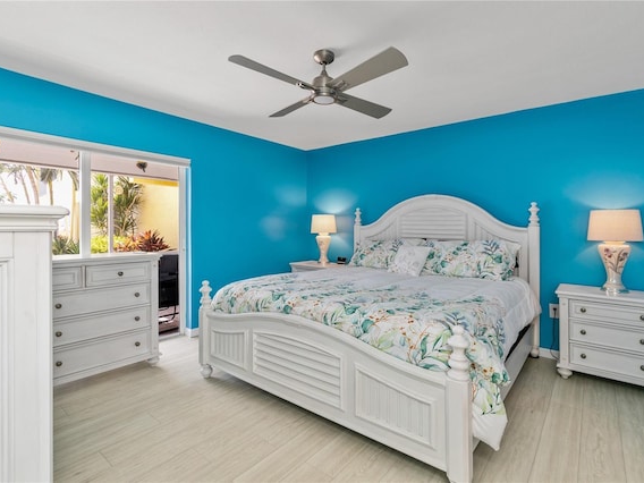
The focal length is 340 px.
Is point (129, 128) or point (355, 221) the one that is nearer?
point (129, 128)

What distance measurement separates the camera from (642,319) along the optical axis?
240cm

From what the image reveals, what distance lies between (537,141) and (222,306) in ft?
10.7

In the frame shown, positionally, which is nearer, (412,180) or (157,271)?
(157,271)

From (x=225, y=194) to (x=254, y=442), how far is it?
2.88 meters

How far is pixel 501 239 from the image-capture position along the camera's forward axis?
3.38 meters

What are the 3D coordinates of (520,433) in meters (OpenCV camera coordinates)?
(1.18, 1.13, 1.99)

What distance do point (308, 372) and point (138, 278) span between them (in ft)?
5.98

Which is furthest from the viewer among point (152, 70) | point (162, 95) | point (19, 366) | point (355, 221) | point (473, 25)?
point (355, 221)

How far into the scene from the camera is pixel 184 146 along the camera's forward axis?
3759 millimetres

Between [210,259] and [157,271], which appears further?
[210,259]

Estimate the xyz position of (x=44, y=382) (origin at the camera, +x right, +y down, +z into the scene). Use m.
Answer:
(-0.87, 0.44, 1.11)

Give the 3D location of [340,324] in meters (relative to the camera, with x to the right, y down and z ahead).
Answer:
(0.11, 0.49, 2.00)

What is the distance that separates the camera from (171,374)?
116 inches

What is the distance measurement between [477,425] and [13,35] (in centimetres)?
345

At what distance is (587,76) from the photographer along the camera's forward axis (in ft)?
8.43

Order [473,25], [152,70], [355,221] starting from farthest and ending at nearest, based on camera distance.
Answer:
[355,221] > [152,70] > [473,25]

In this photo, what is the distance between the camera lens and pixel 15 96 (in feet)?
8.84

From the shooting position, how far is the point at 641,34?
2.01 m

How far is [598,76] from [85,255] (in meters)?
4.45

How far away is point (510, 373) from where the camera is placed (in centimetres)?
232

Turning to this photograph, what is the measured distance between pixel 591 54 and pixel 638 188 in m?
1.27

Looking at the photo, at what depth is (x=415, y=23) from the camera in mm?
1959
